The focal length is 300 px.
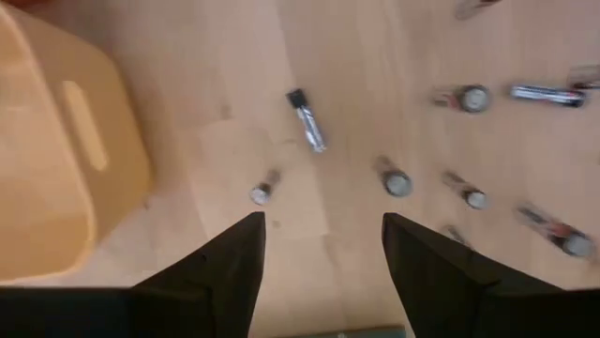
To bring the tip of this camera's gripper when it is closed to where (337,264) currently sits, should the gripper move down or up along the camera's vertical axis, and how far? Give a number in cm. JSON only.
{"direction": "down", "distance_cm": 5.0}

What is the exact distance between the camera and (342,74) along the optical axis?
0.196 meters

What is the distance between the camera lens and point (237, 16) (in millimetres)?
193

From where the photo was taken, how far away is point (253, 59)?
0.651ft

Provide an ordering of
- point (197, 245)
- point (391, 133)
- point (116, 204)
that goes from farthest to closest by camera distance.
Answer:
1. point (197, 245)
2. point (391, 133)
3. point (116, 204)

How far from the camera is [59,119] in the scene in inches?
5.50

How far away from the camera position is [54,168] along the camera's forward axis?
224mm

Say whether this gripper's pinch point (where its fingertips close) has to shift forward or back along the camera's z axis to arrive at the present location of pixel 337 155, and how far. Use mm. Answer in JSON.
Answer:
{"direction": "forward", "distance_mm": 100}

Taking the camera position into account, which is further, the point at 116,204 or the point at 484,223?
the point at 484,223

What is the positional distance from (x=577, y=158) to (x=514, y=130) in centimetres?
4.6

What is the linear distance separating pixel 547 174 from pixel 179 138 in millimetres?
253

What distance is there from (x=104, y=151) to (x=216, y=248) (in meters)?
0.136

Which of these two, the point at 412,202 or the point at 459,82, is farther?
the point at 412,202

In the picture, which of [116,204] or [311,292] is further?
[311,292]

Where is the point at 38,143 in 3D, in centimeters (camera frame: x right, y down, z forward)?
(-19.3, -2.2, 22.0)

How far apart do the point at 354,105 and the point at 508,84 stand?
9.7 cm

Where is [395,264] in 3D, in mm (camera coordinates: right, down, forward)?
(29, 29, 96)

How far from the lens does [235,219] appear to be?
226 mm

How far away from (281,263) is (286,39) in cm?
15.9

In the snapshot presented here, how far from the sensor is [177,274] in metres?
0.061

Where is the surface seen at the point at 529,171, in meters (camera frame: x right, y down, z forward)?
(0.152, -0.001, 0.202)

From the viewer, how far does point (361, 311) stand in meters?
0.237

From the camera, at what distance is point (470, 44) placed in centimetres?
18.6

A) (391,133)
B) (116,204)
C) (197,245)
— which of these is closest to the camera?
(116,204)

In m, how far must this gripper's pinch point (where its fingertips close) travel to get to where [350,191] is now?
0.108

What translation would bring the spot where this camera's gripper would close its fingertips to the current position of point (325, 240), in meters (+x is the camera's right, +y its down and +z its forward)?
(0.007, 0.031, 0.115)

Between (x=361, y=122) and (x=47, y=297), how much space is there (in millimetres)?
188
